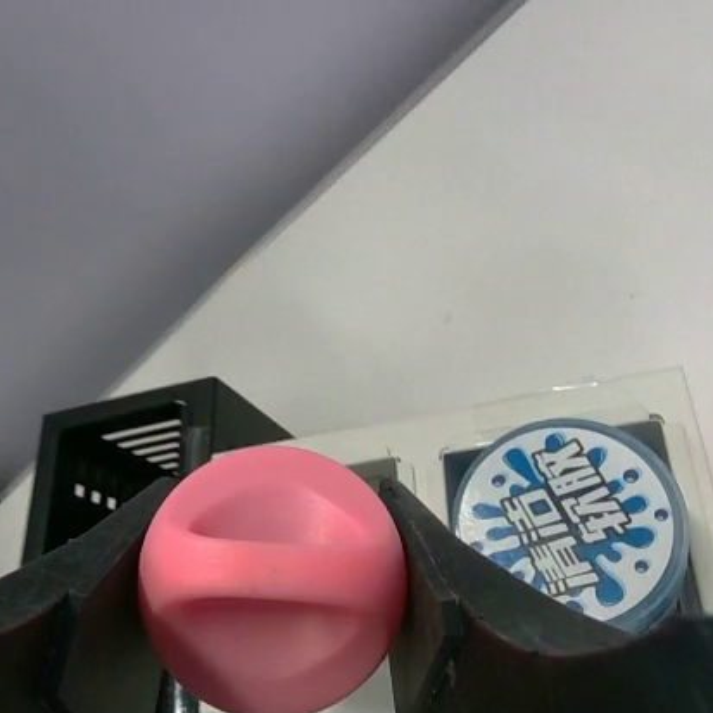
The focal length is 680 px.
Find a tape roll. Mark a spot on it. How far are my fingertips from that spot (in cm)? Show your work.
Where the fingertips would meet: at (278, 496), depth: about 14.9 cm
Tape roll: at (567, 518), depth: about 19.2 cm
Ahead = object depth - fingertip depth = 19.2 - 14.9 = 4.3 cm
Right of the fingertips: about 8.0 cm
Down from the fingertips: about 1.2 cm
Total distance = sqrt(ahead^2 + right^2 + down^2) = sqrt(4.3^2 + 8.0^2 + 1.2^2) = 9.2 cm
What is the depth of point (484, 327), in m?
0.410
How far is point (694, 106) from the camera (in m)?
0.405
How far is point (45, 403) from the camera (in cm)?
55.1
